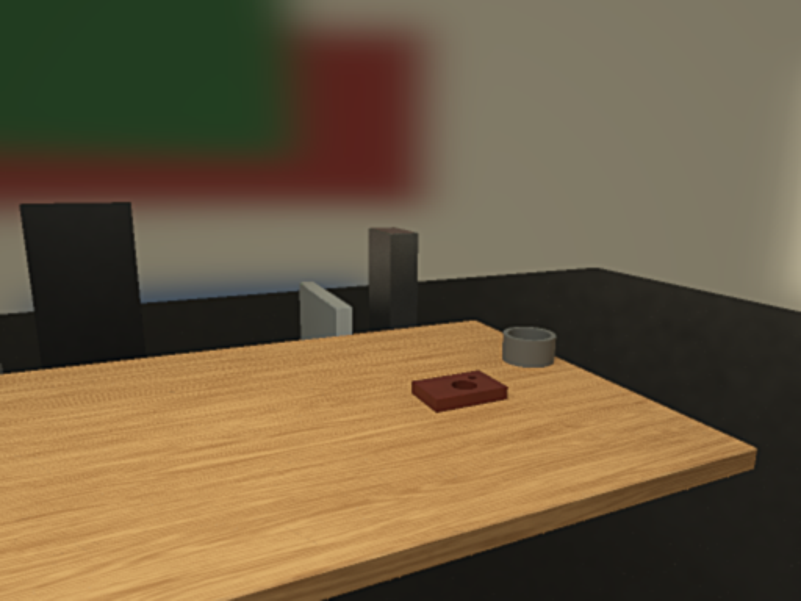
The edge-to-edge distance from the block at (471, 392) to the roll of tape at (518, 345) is 0.108 m.
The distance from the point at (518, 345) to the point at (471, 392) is 0.198 m.
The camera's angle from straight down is 77°.
